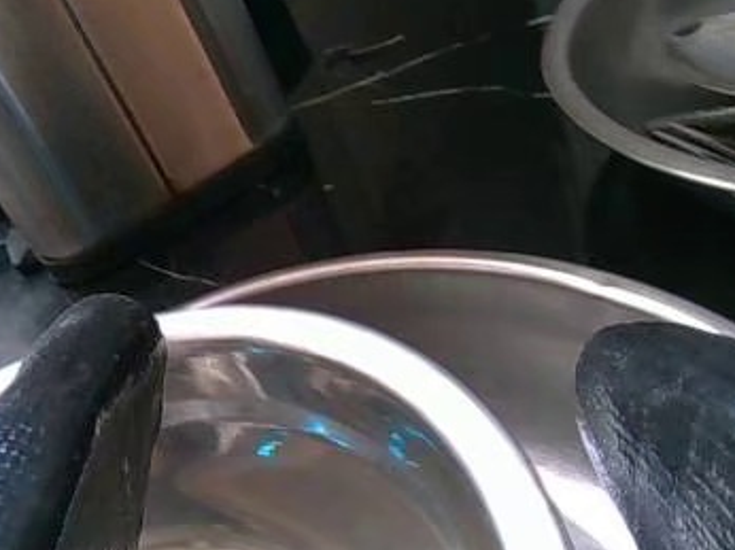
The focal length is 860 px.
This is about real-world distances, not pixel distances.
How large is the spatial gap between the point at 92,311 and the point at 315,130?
0.781 feet

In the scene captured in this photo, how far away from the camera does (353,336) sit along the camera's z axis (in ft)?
0.434

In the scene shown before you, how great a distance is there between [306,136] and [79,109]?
83 millimetres

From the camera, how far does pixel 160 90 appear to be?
0.287 metres

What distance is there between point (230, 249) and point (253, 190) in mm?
33

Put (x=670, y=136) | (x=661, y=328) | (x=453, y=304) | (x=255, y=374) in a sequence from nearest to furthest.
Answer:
1. (x=661, y=328)
2. (x=255, y=374)
3. (x=453, y=304)
4. (x=670, y=136)

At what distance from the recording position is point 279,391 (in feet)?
0.465

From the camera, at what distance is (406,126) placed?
29.7 centimetres

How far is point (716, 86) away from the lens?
0.226m

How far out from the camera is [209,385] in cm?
14.5

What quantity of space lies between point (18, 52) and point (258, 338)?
178 millimetres

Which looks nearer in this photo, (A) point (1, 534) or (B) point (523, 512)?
(A) point (1, 534)

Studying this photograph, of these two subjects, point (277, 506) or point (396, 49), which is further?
point (396, 49)

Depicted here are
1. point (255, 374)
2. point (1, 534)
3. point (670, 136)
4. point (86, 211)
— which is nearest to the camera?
point (1, 534)

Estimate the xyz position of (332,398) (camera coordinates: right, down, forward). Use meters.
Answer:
(-0.006, 0.020, 0.135)

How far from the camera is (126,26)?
27.5 cm

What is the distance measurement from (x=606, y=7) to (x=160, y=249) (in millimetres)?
154

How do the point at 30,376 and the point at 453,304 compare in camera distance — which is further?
the point at 453,304

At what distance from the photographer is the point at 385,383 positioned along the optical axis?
0.124 m

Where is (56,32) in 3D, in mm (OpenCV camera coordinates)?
(-100, -78, 265)

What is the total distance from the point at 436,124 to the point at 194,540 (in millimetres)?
173

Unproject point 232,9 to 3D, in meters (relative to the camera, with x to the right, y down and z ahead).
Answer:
(-0.047, -0.093, 0.297)

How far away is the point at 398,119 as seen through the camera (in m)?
0.301
